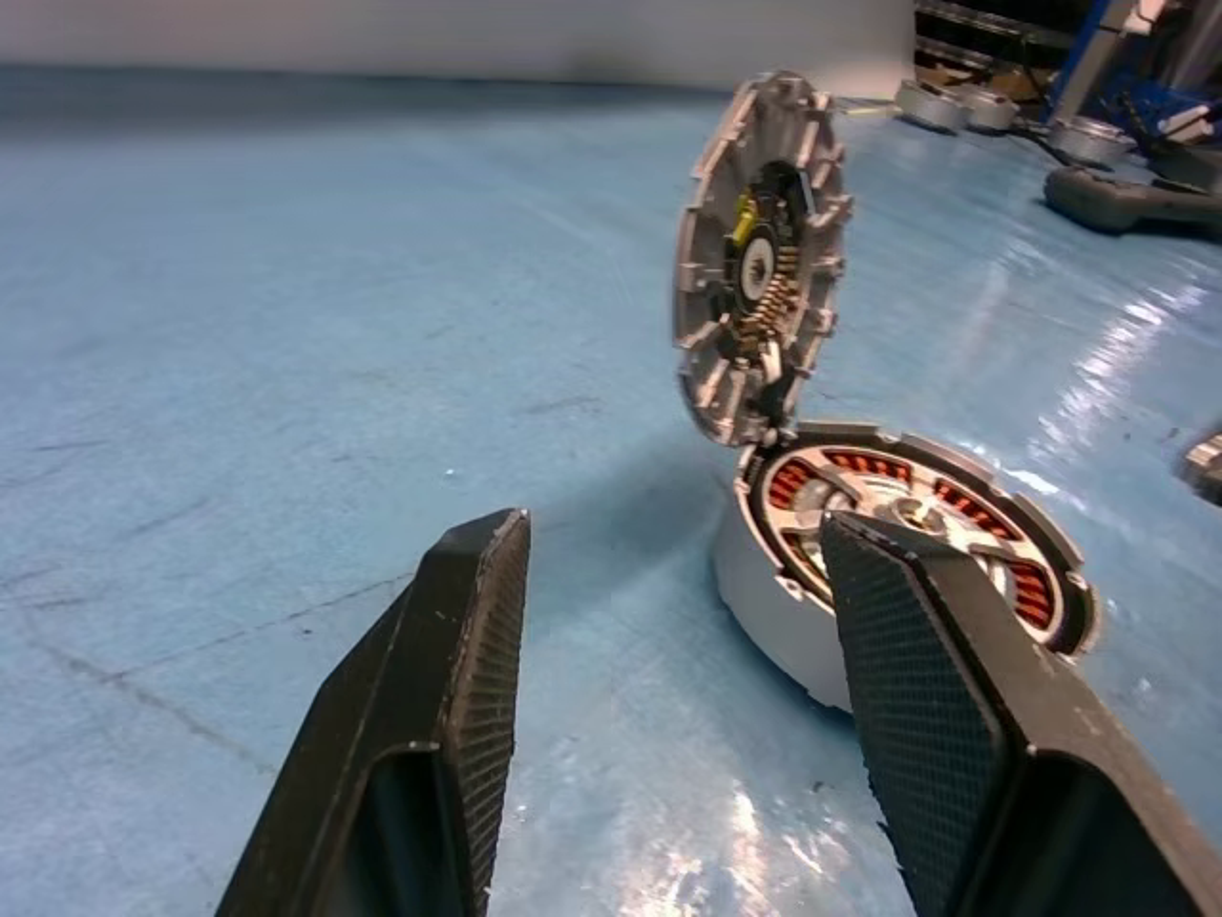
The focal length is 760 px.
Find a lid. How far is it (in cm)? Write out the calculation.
Position in the image: (757, 262)
Endpoints: (733, 443), (786, 72)
Apparent span = sqrt((786 - 733)**2 + (443 - 72)**2) = 375 px
Physical span ~ 8.9 cm
Distance from the camera = focal length * physical span / apparent span = 760 * 8.9 / 375 = 18.0 cm
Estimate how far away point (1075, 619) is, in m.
0.184
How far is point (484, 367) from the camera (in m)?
0.274
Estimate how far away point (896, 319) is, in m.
0.393
